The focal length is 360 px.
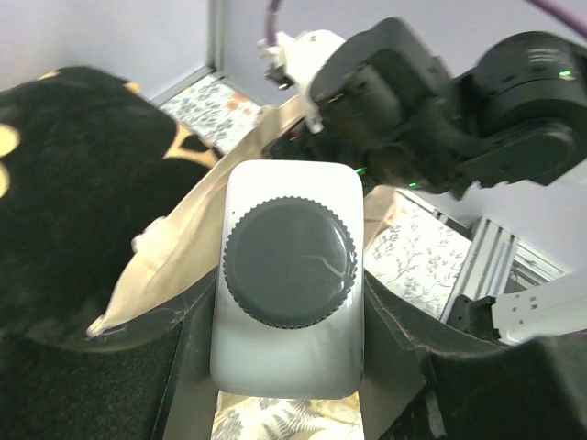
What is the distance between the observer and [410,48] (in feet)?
0.66

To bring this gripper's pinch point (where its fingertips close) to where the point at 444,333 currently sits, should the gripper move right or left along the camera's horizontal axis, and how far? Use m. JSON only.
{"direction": "right", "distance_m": 0.036}

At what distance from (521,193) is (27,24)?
870 mm

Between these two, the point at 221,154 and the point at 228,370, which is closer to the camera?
the point at 228,370

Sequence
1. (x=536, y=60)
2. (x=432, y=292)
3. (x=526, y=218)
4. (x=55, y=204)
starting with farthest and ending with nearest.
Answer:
1. (x=526, y=218)
2. (x=432, y=292)
3. (x=55, y=204)
4. (x=536, y=60)

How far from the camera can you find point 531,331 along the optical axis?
1.399 ft

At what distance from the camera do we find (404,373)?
6.3 cm

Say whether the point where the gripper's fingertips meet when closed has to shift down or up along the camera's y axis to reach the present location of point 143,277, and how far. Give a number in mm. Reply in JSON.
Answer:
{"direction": "down", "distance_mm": 24}

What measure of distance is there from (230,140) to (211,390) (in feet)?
2.27

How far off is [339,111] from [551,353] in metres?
0.21

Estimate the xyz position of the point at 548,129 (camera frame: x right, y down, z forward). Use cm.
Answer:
(13.5, -5.1, 18.8)

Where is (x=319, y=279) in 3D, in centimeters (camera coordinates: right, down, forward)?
(0.6, 1.4, 9.1)

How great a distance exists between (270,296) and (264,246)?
0.043 ft

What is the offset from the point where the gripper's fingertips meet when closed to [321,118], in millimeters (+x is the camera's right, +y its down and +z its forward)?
(22, -95, 106)

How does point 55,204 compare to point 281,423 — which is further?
point 281,423

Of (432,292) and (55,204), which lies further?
(432,292)

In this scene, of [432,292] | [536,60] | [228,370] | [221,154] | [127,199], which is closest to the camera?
[228,370]

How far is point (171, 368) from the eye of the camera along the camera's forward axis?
0.07 metres

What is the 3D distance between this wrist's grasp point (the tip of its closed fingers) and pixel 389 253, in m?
0.57

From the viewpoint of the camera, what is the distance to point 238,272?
0.294 ft

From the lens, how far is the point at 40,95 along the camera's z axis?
40.4 centimetres

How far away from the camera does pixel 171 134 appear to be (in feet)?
1.48

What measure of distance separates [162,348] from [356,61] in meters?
0.20

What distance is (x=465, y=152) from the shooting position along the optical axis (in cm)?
22.0

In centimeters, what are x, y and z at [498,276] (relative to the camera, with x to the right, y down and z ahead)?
(40.5, 10.3, 70.7)

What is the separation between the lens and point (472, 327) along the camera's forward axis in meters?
0.52
